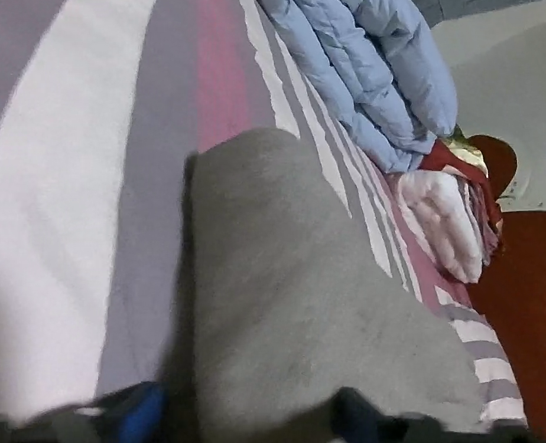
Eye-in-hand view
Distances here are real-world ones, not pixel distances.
- Distance (the point at (95, 249), the point at (447, 159)): 103 cm
- Distance (the point at (187, 52), the point at (202, 110)): 6 cm
- Distance (the point at (532, 312), the point at (175, 163)): 135 cm
- measured depth of the point at (419, 109): 91 cm
- farther object (the point at (202, 110) | the point at (447, 159)): the point at (447, 159)
